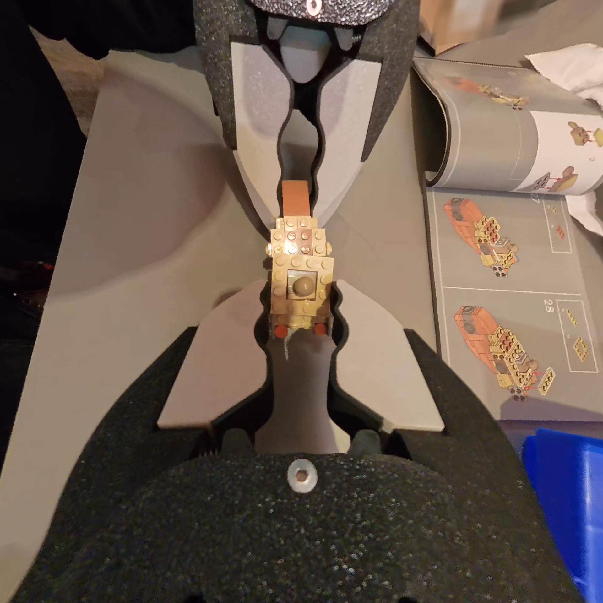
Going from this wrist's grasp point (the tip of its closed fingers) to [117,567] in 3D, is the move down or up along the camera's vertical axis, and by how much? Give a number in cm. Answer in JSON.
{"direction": "down", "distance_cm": 5.0}

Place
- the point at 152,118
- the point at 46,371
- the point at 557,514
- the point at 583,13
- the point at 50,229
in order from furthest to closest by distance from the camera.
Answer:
the point at 583,13
the point at 152,118
the point at 50,229
the point at 46,371
the point at 557,514

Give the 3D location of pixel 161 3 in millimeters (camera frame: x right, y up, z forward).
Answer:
(-107, 228, 194)

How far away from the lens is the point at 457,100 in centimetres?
19.4

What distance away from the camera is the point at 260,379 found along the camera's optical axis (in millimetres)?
74

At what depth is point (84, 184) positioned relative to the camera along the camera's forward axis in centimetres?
19.4

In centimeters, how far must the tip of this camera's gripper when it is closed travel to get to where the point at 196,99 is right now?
20.4

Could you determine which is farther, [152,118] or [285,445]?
[152,118]

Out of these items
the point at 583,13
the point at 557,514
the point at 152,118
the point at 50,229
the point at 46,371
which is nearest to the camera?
the point at 557,514

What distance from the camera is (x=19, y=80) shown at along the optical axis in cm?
16.7

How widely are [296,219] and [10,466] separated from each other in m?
0.225

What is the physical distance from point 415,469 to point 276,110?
5.86 inches

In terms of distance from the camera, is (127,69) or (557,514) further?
(127,69)

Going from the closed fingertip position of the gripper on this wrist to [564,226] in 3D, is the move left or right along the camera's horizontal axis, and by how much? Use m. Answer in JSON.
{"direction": "right", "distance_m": 0.222}

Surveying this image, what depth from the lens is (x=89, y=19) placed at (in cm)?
20.6

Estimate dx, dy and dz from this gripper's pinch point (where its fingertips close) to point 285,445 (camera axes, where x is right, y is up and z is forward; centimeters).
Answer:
(-1.0, -10.3, 2.0)

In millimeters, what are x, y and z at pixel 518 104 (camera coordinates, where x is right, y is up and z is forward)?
(166, 151, 194)

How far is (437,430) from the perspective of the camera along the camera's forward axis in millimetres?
62

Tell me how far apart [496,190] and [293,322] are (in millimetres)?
202

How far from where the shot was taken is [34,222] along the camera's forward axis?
6.95 inches

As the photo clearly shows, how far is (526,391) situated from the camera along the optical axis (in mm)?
181

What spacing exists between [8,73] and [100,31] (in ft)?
0.328

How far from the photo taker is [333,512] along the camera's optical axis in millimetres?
45

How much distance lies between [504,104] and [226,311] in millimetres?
259

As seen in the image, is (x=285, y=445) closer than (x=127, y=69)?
Yes

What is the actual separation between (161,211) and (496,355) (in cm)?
27.3

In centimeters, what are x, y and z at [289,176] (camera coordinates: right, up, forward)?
(-1.0, 10.3, 20.9)
